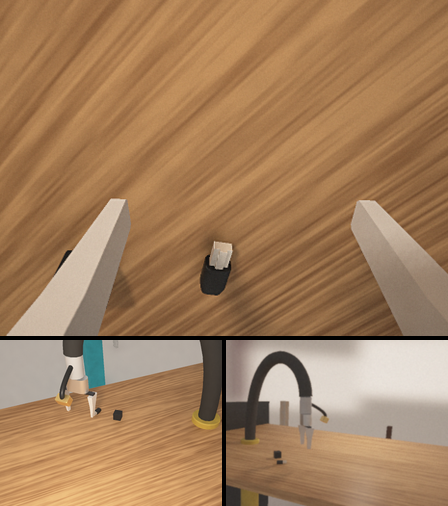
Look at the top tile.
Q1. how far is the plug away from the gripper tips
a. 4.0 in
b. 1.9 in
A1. a.

